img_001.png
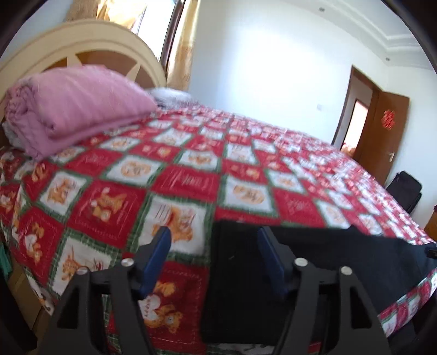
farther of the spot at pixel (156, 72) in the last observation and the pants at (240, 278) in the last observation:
the spot at pixel (156, 72) in the last observation
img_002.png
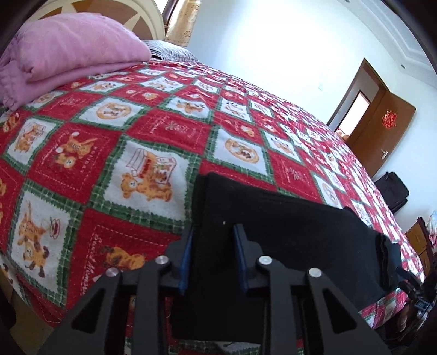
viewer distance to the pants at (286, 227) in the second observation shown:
0.138 m
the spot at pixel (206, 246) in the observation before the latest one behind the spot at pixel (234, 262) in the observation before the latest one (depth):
0.030 m
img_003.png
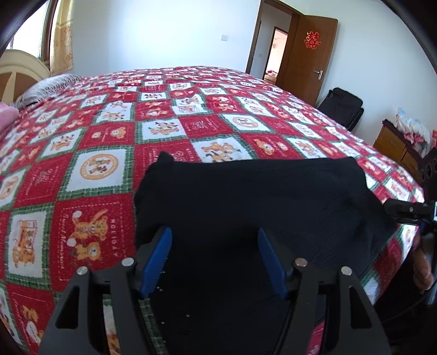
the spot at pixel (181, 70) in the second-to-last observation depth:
0.583 m
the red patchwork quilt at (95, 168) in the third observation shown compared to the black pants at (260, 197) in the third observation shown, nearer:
the black pants
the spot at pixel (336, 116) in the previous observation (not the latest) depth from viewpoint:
3.227 m
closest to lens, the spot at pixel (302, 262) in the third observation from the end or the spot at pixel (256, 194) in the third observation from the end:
the spot at pixel (302, 262) in the third observation from the end
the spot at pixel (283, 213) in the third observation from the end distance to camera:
0.241 m
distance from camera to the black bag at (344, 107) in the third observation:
1.462 m
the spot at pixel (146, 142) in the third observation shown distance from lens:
0.227 m
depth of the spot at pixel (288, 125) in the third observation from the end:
2.192 m
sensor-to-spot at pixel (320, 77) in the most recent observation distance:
1.656 m
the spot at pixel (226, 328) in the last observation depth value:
0.077 m
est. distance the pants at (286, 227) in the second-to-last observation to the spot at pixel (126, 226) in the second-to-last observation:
0.136 m
